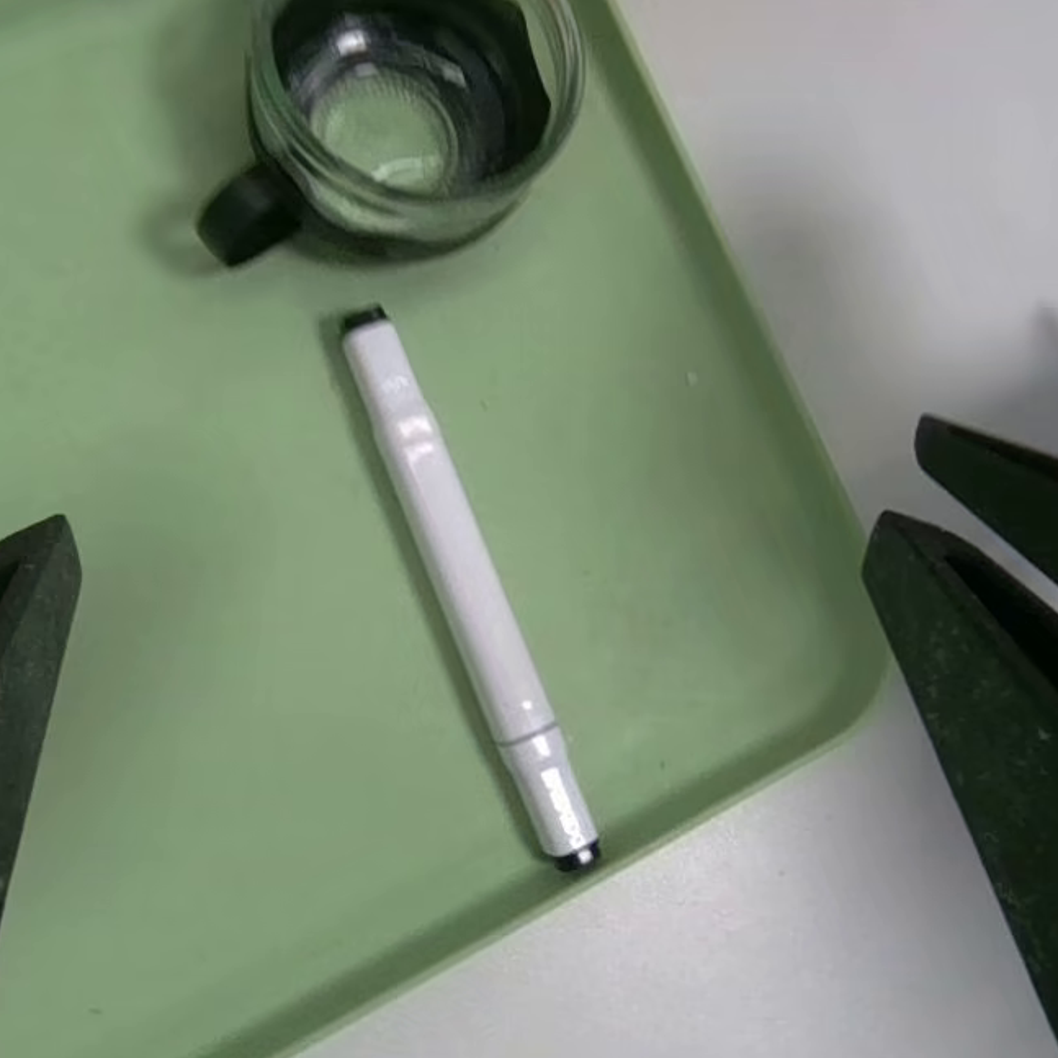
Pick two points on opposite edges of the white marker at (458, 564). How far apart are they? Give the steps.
Real span ~ 15.5 cm
Edge pixels: (359, 315), (579, 868)
Span in the image = sqrt((579 - 359)**2 + (868 - 315)**2) = 595 px
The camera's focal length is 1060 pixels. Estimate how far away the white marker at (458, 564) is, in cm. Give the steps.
Distance from the camera = focal length * real span / span in the image = 1060 * 15.5 / 595 = 27.6 cm
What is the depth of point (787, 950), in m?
0.296
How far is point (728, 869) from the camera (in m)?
0.295
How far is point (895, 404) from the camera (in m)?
0.315
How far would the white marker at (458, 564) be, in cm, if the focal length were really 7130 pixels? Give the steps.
Distance from the camera = focal length * real span / span in the image = 7130 * 15.5 / 595 = 185.7 cm
